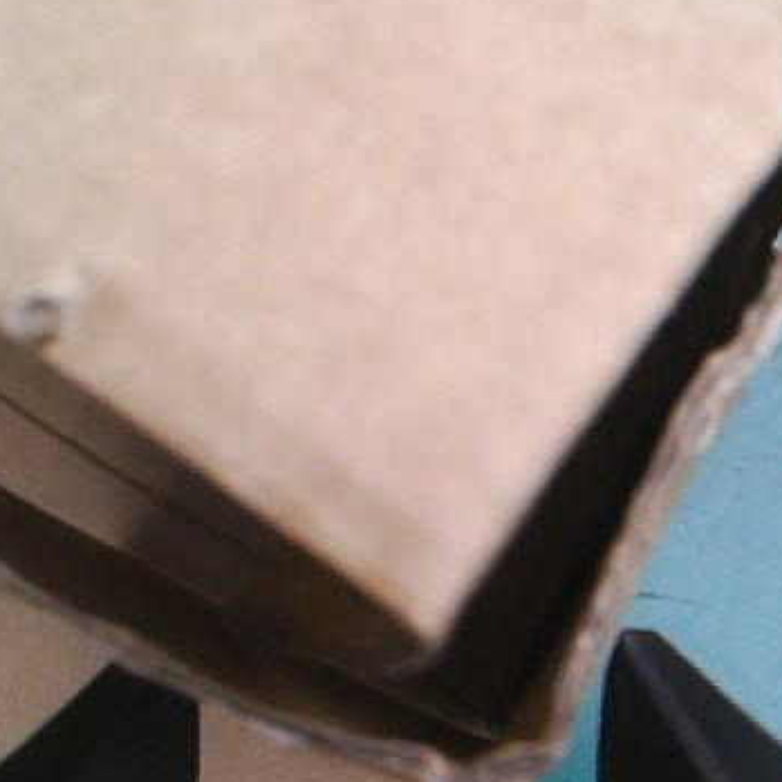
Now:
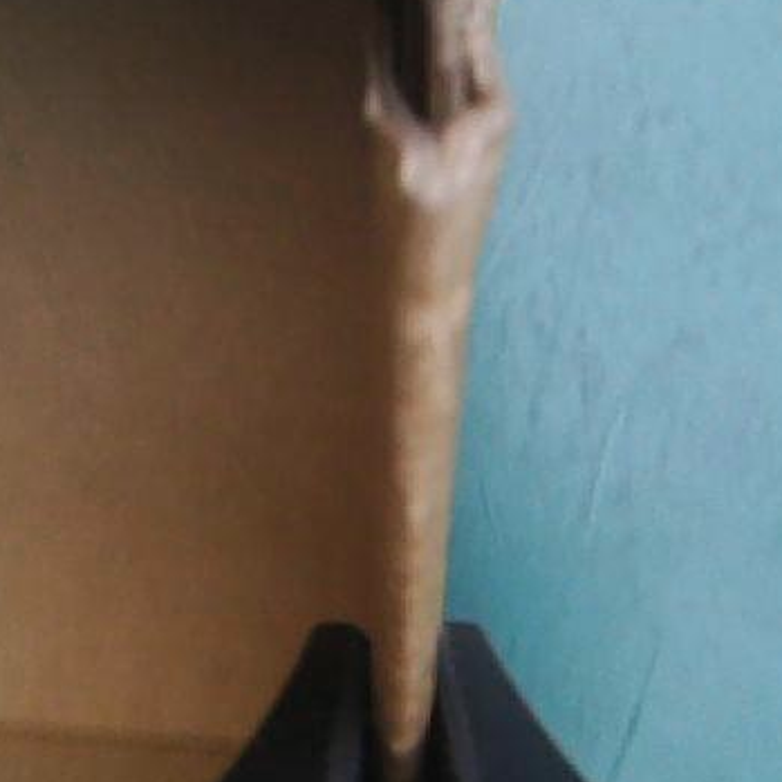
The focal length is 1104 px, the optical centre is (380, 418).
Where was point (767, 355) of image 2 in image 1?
out of view
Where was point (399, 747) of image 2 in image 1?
on the gripper
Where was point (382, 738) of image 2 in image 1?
on the gripper
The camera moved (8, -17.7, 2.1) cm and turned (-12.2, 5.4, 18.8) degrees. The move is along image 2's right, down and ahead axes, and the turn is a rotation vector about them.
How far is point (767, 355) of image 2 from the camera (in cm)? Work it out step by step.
Same point in image 1: out of view, so can't triangulate
Depth by eye: about 23.2 cm
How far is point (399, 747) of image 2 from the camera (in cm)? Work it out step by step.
Same point in image 1: it moves with the camera, so can't triangulate
Depth by eye: about 10.6 cm
